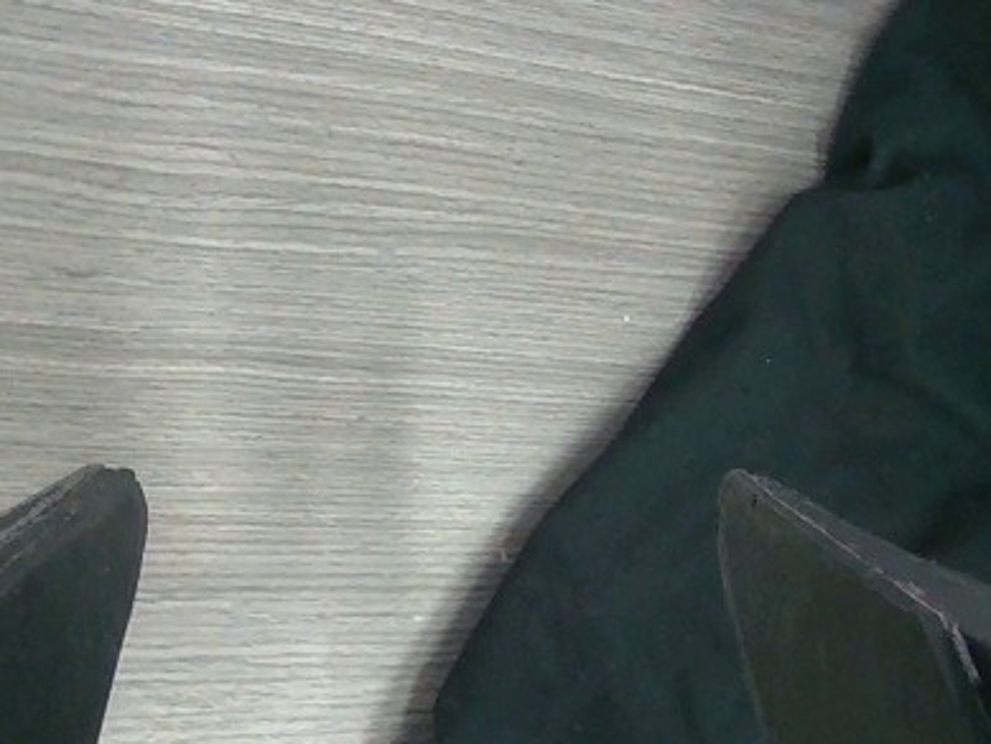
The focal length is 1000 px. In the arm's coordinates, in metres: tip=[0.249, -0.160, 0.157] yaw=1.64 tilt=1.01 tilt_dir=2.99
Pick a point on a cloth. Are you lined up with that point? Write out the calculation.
Cloth: pixel (984, 342)
Spot straight below the gripper: (267, 484)
Gap right in the picture ≈ 0.240 m
Gap up in the picture ≈ 0.047 m
Picture right, in the arm's axes = (cos(yaw), sin(yaw)) = (cos(1.64), sin(1.64)) = (-0.069, 0.998)
Picture up, in the arm's axes = (-sin(yaw), cos(yaw)) = (-0.998, -0.069)
Move = gap right × picture right + gap up × picture up = 0.240 × (-0.069, 0.998) + 0.047 × (-0.998, -0.069) = (-0.063, 0.236) m
Target = tip + move = (0.249, -0.160) + (-0.063, 0.236) = (0.186, 0.076) m
Distance to move = √((-0.063)² + 0.236²) = 0.244 m
Lined up (within 0.02 m)? 0.244 ≥ 0.02, so no
